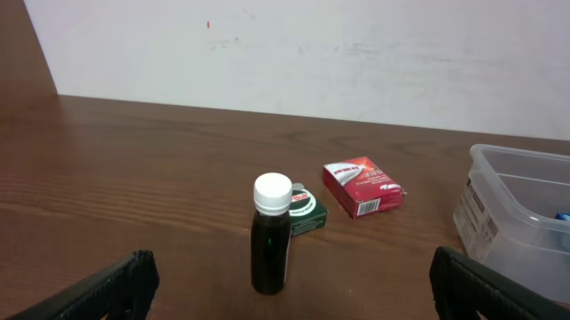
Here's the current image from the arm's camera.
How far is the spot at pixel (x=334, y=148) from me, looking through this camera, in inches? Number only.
20.0

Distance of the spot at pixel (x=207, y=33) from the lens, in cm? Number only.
53.9

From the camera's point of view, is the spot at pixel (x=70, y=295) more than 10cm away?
No

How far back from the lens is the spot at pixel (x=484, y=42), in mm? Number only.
507

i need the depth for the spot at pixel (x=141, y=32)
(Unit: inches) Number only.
21.6

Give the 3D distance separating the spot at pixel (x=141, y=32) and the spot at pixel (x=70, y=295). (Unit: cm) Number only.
60.4

